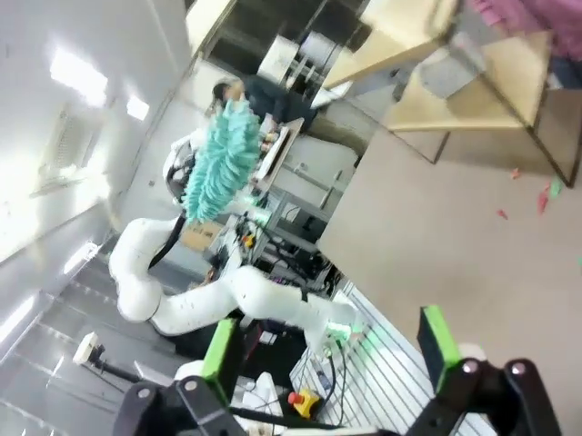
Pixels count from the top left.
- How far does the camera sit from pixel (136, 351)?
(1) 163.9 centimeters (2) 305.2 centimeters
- 2
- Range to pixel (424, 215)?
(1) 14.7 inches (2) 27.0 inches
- 2
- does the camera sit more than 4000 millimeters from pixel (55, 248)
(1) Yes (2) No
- 2
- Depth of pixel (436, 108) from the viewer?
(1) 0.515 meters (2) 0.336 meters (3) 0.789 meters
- 1
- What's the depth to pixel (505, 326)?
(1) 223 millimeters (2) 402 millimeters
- 2
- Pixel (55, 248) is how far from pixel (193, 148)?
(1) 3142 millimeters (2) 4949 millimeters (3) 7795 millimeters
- 1
